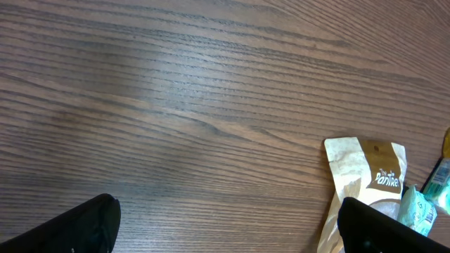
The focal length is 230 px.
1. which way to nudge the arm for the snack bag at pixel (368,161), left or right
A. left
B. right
B
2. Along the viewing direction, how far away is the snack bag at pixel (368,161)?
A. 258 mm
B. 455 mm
A
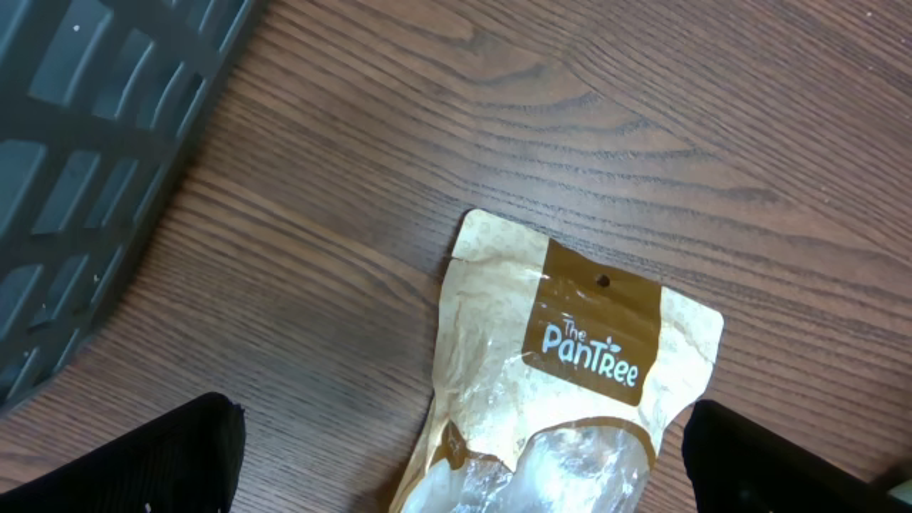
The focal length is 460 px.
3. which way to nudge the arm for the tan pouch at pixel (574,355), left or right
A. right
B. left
A
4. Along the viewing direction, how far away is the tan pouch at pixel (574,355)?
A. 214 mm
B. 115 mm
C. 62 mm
A
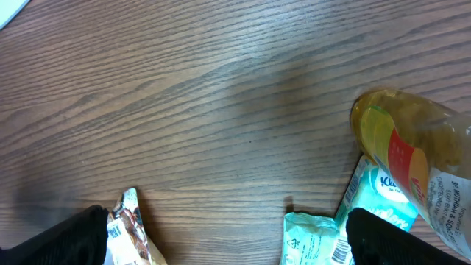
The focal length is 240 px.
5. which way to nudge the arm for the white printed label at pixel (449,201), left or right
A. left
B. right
B
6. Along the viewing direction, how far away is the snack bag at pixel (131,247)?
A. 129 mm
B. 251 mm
B
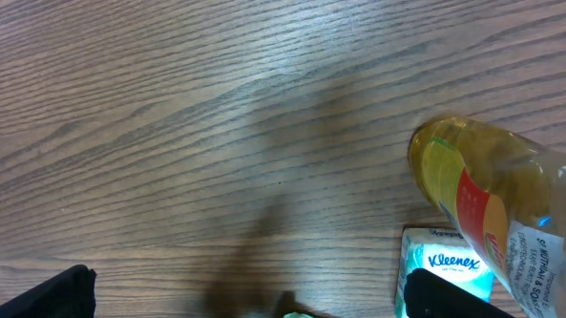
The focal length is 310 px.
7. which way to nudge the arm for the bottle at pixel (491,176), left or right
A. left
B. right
B
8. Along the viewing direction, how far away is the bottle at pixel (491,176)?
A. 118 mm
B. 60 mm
A
